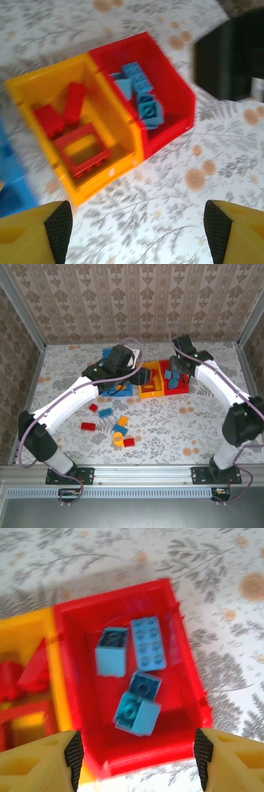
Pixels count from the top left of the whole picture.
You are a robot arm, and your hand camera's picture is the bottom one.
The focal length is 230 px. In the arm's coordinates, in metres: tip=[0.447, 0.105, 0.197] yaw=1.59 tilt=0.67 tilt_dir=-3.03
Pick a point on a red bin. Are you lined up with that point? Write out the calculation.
Red bin: at (193, 684)
Going straight down, the gripper lands at: (146, 720)
Offset right in the image ≈ 0.042 m
Offset up in the image ≈ 0.032 m
Image right, in the arm's axes = (cos(yaw), sin(yaw)) = (cos(1.59), sin(1.59)) = (-0.019, 1.000)
Image up, in the arm's axes = (-sin(yaw), cos(yaw)) = (-1.000, -0.019)
Move = offset right · image right + offset up · image up = 0.042 · (-0.019, 1.000) + 0.032 · (-1.000, -0.019) = (-0.033, 0.041) m
Goal = tip + move = (0.447, 0.105) + (-0.033, 0.041) = (0.414, 0.146) m
Distance to move = √((-0.033)² + 0.041²) = 0.053 m
Lined up (within 0.02 m)? 0.053 ≥ 0.02, so no
